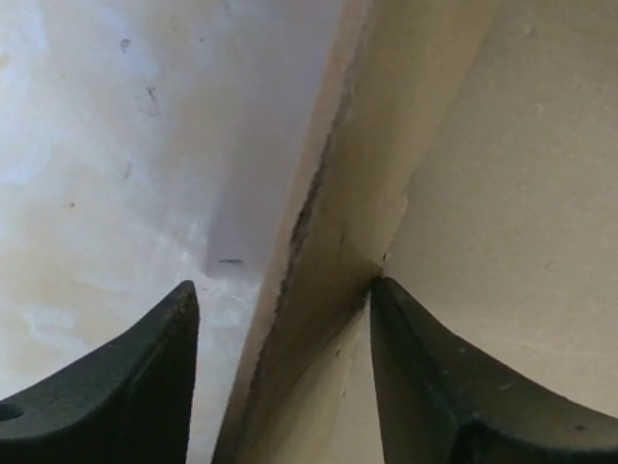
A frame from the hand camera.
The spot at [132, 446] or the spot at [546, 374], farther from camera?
Between the spot at [546, 374] and the spot at [132, 446], the one that lies farther from the camera is the spot at [546, 374].
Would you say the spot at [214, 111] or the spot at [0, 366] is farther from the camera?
Between the spot at [0, 366] and the spot at [214, 111], the one that lies farther from the camera is the spot at [0, 366].
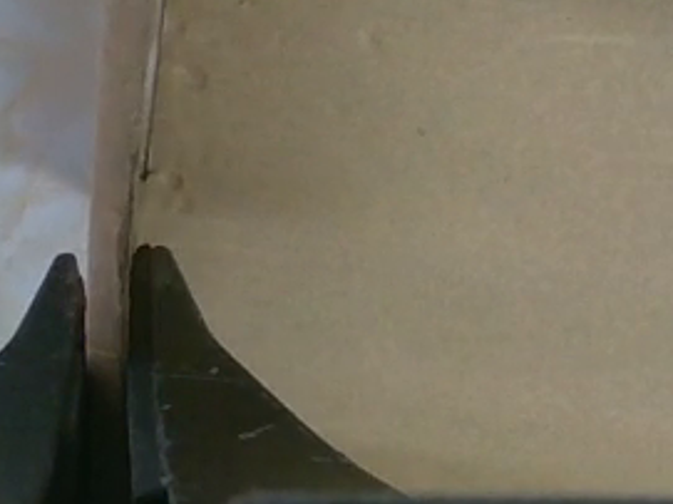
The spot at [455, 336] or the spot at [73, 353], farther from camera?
Between the spot at [73, 353] and the spot at [455, 336], the one that lies farther from the camera is the spot at [455, 336].
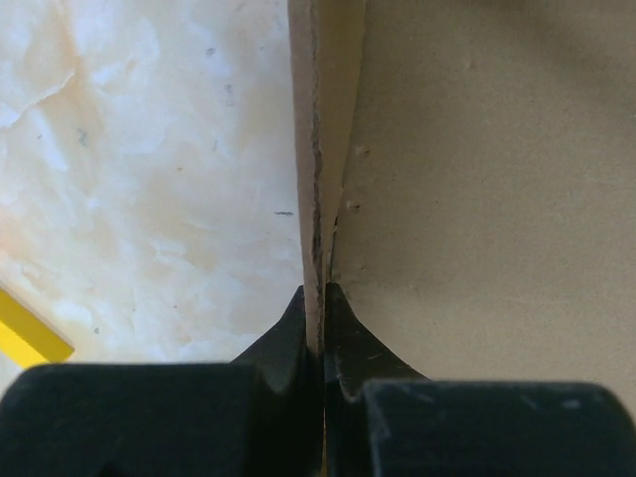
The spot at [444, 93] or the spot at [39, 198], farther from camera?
Between the spot at [39, 198] and the spot at [444, 93], the one that lies farther from the camera is the spot at [39, 198].
